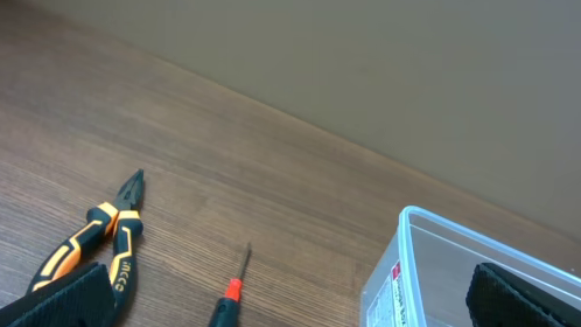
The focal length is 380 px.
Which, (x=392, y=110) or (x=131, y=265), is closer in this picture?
(x=131, y=265)

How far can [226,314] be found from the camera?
267mm

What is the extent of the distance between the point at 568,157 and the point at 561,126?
5.7cm

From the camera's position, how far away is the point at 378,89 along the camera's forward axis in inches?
23.39

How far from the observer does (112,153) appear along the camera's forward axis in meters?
0.383

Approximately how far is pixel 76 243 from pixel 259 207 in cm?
18.1

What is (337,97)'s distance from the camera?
611mm

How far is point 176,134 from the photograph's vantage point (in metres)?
0.454

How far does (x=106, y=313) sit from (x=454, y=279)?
0.308m

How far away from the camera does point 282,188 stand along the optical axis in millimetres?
447

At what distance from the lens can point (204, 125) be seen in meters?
0.497

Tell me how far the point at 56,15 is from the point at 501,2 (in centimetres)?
68.2

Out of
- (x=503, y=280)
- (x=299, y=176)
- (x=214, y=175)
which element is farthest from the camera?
(x=299, y=176)

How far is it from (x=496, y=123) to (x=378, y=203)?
0.253 meters

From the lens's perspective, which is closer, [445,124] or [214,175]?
[214,175]

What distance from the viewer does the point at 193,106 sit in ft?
1.730

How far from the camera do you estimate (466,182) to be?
64.4 cm

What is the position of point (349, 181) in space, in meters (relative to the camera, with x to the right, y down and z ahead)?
(0.081, 0.024, 0.522)

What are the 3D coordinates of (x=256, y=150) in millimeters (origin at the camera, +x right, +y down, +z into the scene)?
(-45, -18, 496)

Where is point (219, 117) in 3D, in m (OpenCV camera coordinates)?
(-0.099, -0.065, 0.531)

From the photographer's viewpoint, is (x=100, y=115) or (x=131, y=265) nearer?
(x=131, y=265)

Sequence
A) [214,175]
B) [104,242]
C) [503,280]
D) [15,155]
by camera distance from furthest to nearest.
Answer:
[214,175] > [15,155] > [104,242] > [503,280]

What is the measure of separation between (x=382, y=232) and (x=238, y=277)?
201 mm
